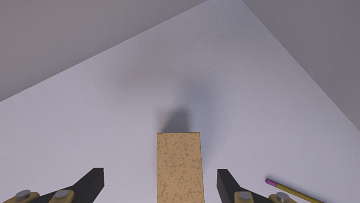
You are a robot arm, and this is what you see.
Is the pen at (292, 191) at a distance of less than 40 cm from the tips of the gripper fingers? Yes
